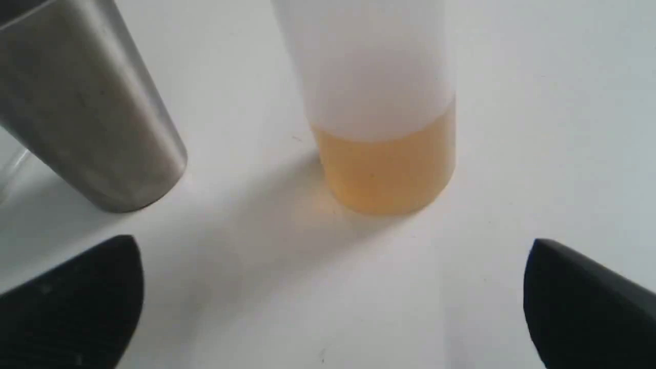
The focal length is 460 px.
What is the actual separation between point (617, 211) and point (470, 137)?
3.08 inches

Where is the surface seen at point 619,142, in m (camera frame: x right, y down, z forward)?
(0.150, -0.017, 0.239)

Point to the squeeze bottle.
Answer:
[382, 102]

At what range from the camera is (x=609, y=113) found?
0.254 metres

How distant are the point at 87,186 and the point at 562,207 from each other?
229mm

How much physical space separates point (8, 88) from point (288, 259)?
0.132 meters

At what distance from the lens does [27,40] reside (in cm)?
16.3

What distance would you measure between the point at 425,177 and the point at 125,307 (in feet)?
0.427

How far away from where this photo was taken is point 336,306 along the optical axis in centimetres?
19.8

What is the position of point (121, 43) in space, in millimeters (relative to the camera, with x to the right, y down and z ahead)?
(-88, -55, 194)

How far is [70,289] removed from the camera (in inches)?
3.57

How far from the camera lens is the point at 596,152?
0.236 meters

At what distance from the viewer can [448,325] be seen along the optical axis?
0.608 ft

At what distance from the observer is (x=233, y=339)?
19.4cm

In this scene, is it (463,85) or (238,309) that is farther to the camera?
(463,85)

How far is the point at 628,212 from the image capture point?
8.25 inches
